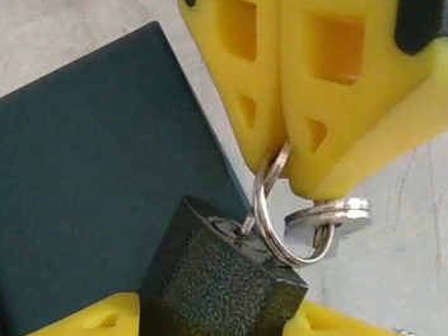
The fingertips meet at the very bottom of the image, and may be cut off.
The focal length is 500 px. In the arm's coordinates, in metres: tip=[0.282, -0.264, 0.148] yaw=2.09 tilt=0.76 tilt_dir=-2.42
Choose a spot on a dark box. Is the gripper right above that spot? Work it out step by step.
Dark box: pixel (61, 187)
Spot straight below the gripper: (209, 325)
Gap right in the picture ≈ -0.034 m
Gap up in the picture ≈ 0.029 m
Picture right, in the arm's axes = (cos(yaw), sin(yaw)) = (cos(2.09), sin(2.09)) = (-0.496, 0.868)
Picture up, in the arm's axes = (-sin(yaw), cos(yaw)) = (-0.868, -0.496)
Move = gap right × picture right + gap up × picture up = -0.034 × (-0.496, 0.868) + 0.029 × (-0.868, -0.496) = (-0.008, -0.044) m
Goal = tip + move = (0.282, -0.264) + (-0.008, -0.044) = (0.274, -0.308) m
Length of the move = √((-0.008)² + (-0.044)²) = 0.045 m
Lined up (within 0.02 m)? 0.045 ≥ 0.02, so no
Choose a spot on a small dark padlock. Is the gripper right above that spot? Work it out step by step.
Small dark padlock: pixel (219, 307)
Spot straight below the gripper: (209, 325)
Gap right in the picture ≈ 0.005 m
Gap up in the picture ≈ 0.004 m
Picture right, in the arm's axes = (cos(yaw), sin(yaw)) = (cos(2.09), sin(2.09)) = (-0.496, 0.868)
Picture up, in the arm's axes = (-sin(yaw), cos(yaw)) = (-0.868, -0.496)
Move = gap right × picture right + gap up × picture up = 0.005 × (-0.496, 0.868) + 0.004 × (-0.868, -0.496) = (-0.006, 0.002) m
Goal = tip + move = (0.282, -0.264) + (-0.006, 0.002) = (0.276, -0.262) m
Length of the move = √((-0.006)² + 0.002²) = 0.006 m
Lined up (within 0.02 m)? 0.006 < 0.02, so yes
